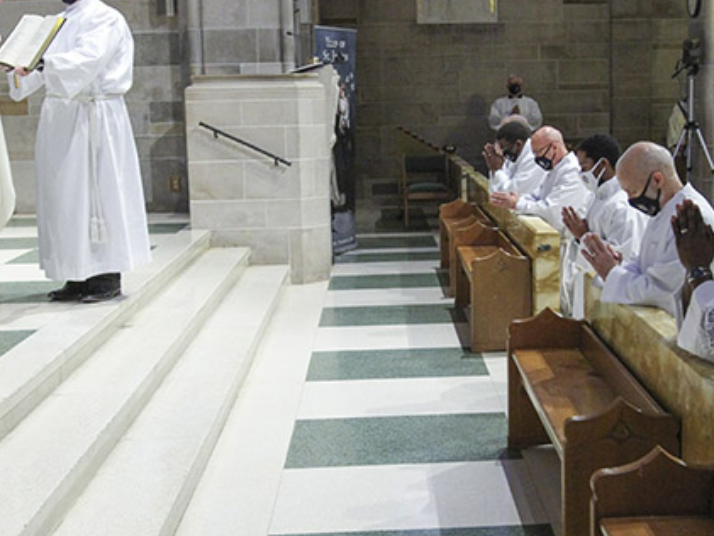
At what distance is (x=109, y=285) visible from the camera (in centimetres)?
562

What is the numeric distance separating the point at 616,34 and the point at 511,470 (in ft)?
34.4

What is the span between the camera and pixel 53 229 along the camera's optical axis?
540cm

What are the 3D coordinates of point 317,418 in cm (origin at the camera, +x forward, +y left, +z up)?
(519, 18, -72)

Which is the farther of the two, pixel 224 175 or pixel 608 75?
pixel 608 75

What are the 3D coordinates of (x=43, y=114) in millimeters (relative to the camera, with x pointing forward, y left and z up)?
(5466, 1557, 772)

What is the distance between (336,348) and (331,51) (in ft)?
12.5

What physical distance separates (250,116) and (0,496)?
5254 millimetres

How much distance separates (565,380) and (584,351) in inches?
16.0

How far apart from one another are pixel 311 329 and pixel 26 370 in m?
3.00

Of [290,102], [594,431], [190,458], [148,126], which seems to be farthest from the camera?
[148,126]

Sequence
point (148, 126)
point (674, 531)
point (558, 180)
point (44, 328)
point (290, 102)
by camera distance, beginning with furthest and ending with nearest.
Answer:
point (148, 126)
point (290, 102)
point (558, 180)
point (44, 328)
point (674, 531)

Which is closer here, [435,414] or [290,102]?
[435,414]

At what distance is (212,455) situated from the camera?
4.69 m

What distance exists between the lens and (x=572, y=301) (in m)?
5.74

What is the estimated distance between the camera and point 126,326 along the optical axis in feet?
18.4

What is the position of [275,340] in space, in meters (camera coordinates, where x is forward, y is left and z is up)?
(6.77, 0.50, -0.45)

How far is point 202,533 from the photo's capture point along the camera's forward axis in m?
3.87

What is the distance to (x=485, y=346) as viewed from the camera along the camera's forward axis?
623cm

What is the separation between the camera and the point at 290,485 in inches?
170

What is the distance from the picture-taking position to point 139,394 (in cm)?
458

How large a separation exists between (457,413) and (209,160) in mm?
3843

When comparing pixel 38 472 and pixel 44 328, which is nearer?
pixel 38 472
